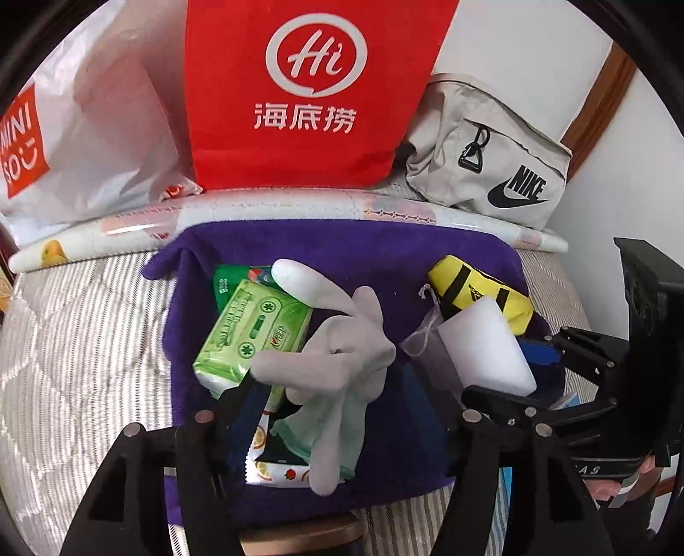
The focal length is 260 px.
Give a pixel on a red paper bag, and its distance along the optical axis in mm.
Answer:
(316, 86), 175 mm

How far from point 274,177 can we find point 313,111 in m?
0.09

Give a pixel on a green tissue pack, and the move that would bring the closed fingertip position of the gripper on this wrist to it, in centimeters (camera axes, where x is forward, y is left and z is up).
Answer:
[252, 329], offset (1.6, 4.9, 1.6)

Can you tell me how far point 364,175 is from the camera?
28.1cm

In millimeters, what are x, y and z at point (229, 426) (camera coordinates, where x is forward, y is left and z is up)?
(71, 34, -41)

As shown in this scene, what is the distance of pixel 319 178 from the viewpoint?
0.27 m

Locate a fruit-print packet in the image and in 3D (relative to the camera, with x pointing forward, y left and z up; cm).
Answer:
(274, 466), at (13.2, 3.8, -10.2)

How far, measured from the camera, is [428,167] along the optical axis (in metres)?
0.29

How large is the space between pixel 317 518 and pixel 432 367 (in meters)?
0.14

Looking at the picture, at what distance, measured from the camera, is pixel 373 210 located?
0.23m

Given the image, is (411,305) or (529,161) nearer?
(411,305)

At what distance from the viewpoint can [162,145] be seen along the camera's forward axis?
0.600ft

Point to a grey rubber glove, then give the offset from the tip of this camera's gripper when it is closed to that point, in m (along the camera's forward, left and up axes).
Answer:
[342, 355], offset (0.006, -0.003, 0.004)

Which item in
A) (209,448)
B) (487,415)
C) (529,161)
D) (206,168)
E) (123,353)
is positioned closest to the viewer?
(209,448)

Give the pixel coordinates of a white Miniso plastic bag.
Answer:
(86, 128)

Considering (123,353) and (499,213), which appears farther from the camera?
(499,213)

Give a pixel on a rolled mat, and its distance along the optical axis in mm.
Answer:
[299,210], 212 mm

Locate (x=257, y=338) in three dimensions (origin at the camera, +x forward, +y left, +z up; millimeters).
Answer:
(144, 45, -24)

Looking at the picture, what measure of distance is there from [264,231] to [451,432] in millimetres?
187

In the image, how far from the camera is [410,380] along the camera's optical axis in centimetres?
10.5

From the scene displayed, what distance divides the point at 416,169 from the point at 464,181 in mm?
68

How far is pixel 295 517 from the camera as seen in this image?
0.10 meters

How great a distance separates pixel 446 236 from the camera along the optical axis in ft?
0.83
